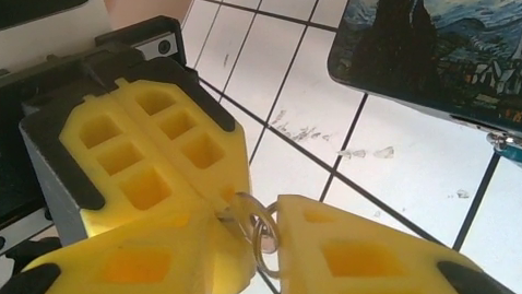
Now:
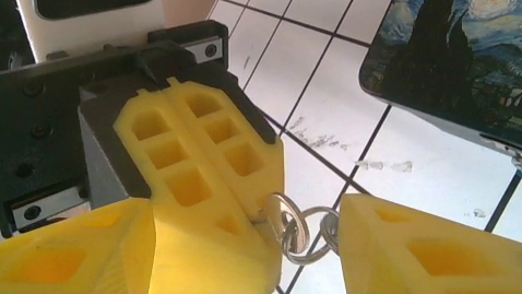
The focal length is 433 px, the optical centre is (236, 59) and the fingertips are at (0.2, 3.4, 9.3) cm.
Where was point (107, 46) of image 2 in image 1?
[51, 57]
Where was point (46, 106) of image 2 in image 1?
out of view
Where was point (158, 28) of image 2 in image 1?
[106, 32]
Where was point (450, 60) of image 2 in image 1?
[414, 40]
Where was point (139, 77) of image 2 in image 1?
[86, 83]
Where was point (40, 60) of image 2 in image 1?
out of view
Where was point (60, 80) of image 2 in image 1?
[0, 99]
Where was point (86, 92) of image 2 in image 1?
[29, 107]
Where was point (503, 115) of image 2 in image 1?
[470, 93]
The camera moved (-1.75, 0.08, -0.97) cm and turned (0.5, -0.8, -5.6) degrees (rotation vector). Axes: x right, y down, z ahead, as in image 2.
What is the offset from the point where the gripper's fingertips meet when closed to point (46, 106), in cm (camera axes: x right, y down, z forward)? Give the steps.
Same point in image 1: out of view, so can't triangulate
Depth ≈ 14.0 cm
Right of the camera = (x - centre x) × depth / focal length = (46 - 236) × 14.0 / 433 = -6.1 cm
Down from the camera = (y - centre y) × depth / focal length = (106 - 59) × 14.0 / 433 = 1.5 cm
Offset = (right, down, depth) - fingertips = (-6.1, 1.5, 14.0) - (0.2, 3.4, 9.3) = (-6.3, -1.9, 4.7) cm
Would the fingertips close on that exact spot? no
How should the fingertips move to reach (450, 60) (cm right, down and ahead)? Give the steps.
Same point in image 1: (414, 40)
Lens distortion: small
Corrected for the turn = (414, 40) rotated by (-0.5, 0.8, 5.6) degrees = (422, 62)
Shift in x = 422 - 450 = -28 px
Pixels from centre = 422 - 236 = 186 px
Depth = (focal length × move right - pixels from centre × move ahead) / shift = (433 × (-1.75) - 186 × (-0.97)) / (-28) = (-757.75 - (-180.42)) / (-28) = -577.33 / (-28) = 20.6 cm
Right of the camera = (x - centre x) × depth / focal length = (450 - 236) × 20.6 / 433 = 10.2 cm
Down from the camera = (y - centre y) × depth / focal length = (60 - 59) × 20.6 / 433 = 0.0 cm
Offset = (right, down, depth) - fingertips = (10.2, 0.0, 20.6) - (0.2, 3.4, 9.3) = (10.0, -3.4, 11.3) cm
Would the fingertips close on that exact spot? no
